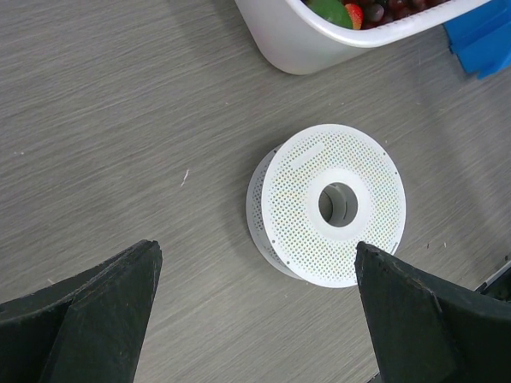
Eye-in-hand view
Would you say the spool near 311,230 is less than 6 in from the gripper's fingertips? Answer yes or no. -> No
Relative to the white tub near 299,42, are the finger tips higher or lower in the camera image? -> Lower
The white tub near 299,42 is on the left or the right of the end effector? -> right
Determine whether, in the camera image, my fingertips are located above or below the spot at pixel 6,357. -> Above
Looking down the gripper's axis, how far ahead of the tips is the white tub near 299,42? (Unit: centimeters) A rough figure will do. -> 29
